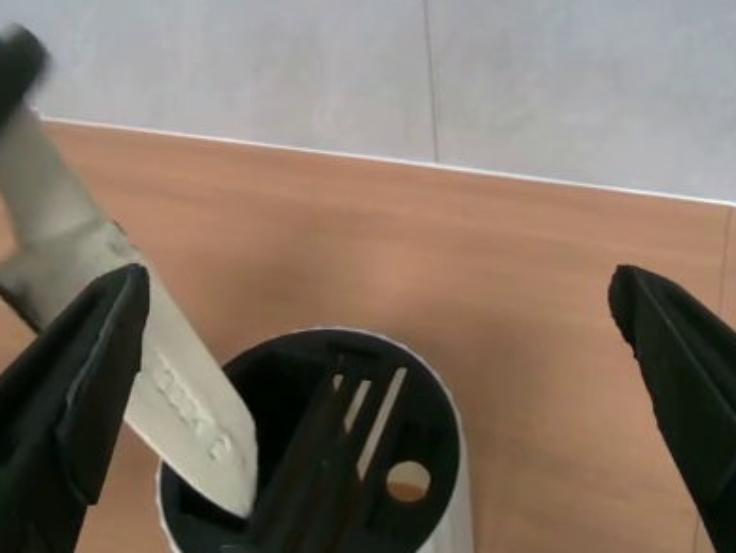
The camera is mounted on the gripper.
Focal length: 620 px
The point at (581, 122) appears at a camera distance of 26 inches.
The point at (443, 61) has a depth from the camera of 27 inches.
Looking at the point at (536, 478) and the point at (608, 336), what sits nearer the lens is the point at (536, 478).
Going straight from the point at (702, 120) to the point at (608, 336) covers 9 inches.
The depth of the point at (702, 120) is 24 inches.
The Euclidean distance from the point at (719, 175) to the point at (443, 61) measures 12 inches.
